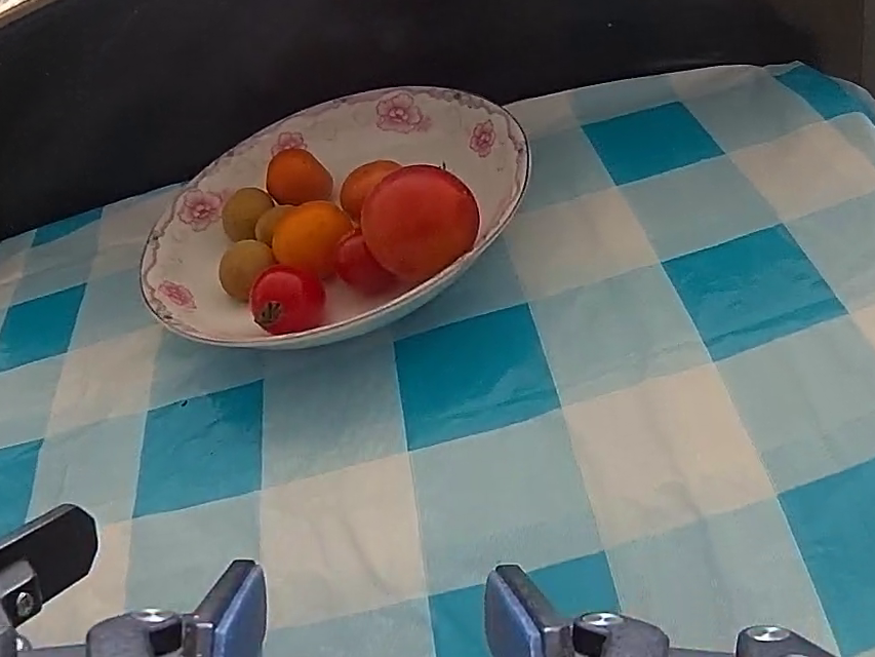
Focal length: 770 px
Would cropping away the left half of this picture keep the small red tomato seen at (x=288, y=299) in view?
no
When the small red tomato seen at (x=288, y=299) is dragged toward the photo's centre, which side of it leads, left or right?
right
